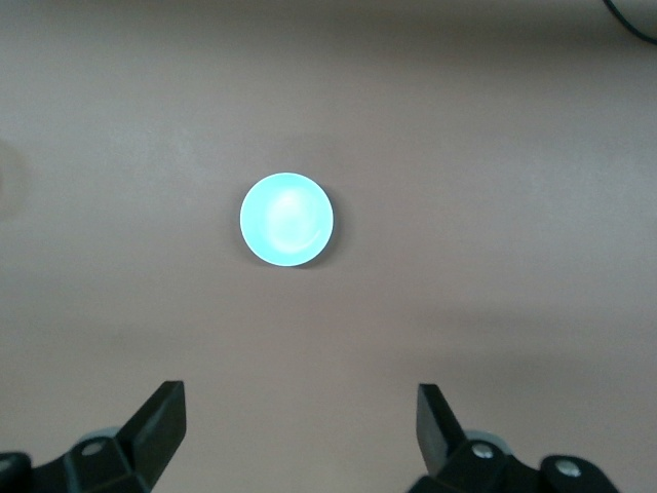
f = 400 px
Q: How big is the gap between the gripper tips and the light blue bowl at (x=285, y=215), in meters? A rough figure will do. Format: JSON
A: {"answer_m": 0.40}
